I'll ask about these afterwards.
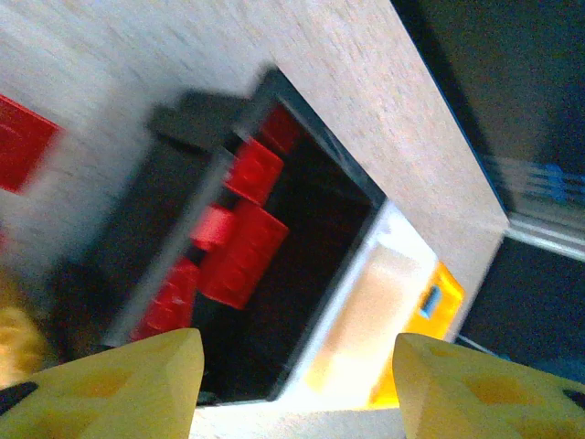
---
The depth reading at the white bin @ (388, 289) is 12.6in.
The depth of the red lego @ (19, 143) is 5.4in.
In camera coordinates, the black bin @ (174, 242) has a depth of 5.2in.
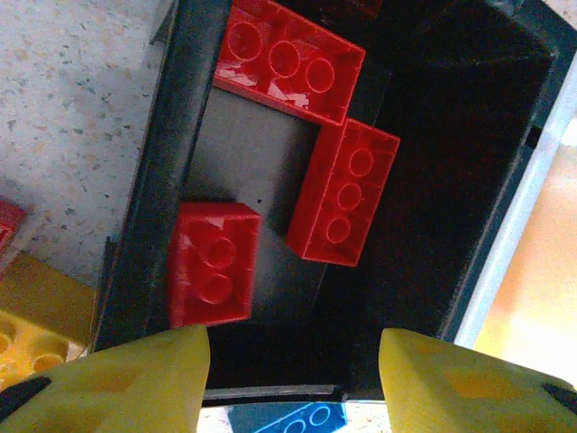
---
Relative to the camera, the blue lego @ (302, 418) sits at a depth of 7.6in.
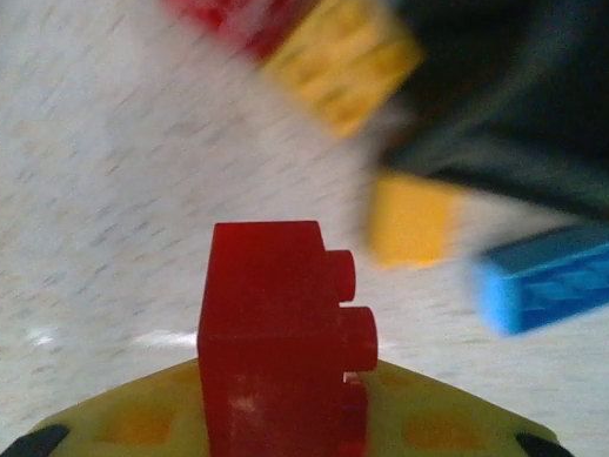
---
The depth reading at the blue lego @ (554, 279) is 7.7in.
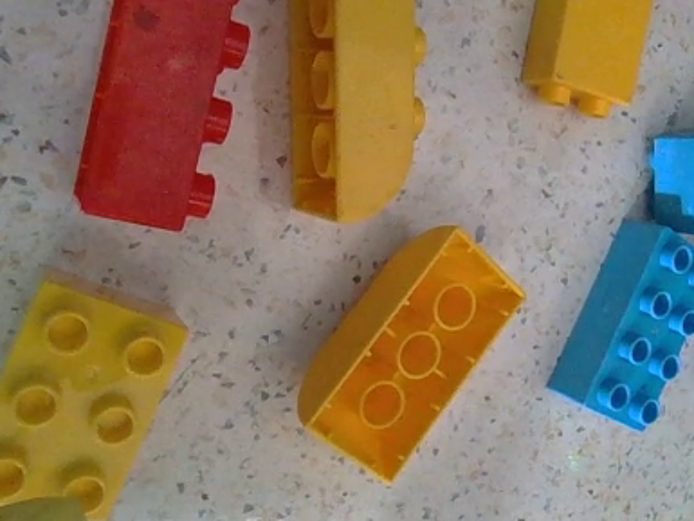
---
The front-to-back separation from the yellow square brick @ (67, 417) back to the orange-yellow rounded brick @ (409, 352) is 1.3in.
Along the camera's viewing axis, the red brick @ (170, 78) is 5.5in out.
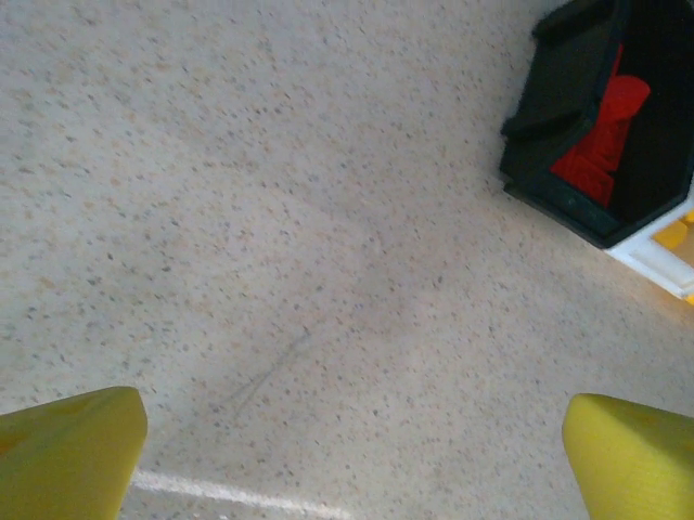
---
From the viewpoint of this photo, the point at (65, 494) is 2.8in away.
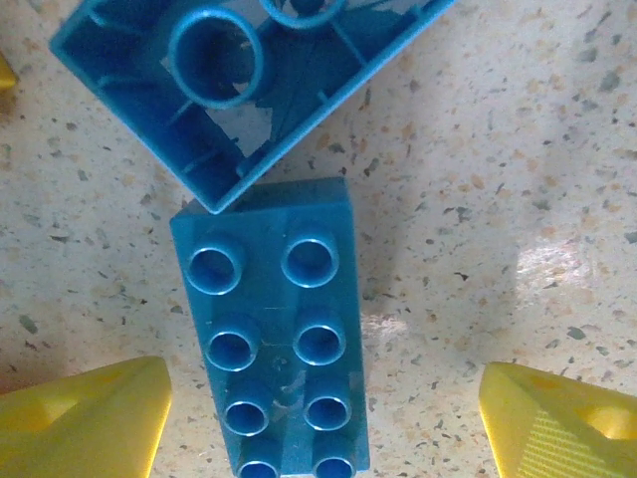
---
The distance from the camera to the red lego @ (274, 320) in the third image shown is 2.7in.
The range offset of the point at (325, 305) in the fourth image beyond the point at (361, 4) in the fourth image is 1.7in.
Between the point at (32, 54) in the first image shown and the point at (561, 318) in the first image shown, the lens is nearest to the point at (32, 54) in the first image shown.
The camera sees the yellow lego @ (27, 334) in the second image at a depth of 4.2in.
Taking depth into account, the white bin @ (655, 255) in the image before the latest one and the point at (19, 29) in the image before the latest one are 17.9in apart.
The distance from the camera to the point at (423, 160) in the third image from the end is 7.8in.
